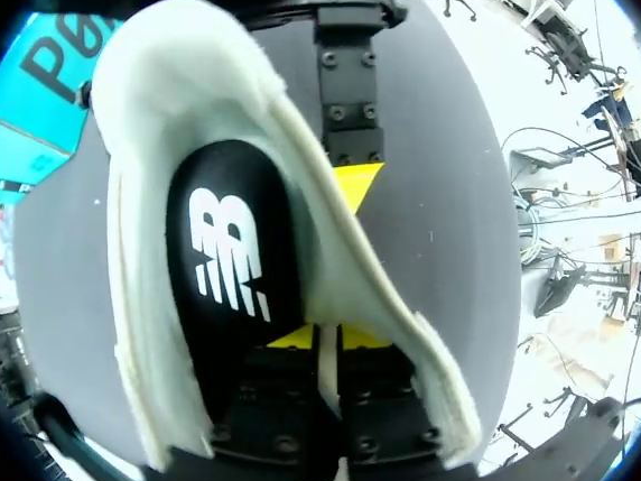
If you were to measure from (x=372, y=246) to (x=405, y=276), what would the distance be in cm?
2.9

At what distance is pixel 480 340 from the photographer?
14.4 centimetres

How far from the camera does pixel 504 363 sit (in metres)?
0.146

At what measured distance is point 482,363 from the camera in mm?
144

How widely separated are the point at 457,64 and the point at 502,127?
101.7 cm

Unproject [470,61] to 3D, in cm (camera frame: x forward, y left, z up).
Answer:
(76.8, -77.4, 93.7)

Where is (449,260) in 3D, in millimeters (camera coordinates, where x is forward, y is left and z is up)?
(144, -88, -14)

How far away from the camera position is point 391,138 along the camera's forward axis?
14.4 centimetres

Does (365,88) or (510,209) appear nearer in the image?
(365,88)

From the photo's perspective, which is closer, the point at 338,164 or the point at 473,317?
the point at 338,164

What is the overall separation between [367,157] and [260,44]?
161mm

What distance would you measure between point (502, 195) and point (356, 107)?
0.514ft

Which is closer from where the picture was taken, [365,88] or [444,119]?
[365,88]

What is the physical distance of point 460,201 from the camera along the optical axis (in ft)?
0.479

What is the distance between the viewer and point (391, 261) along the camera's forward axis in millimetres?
141

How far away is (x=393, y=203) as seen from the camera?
142mm

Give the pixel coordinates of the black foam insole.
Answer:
(232, 257)

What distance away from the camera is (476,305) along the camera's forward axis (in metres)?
0.145
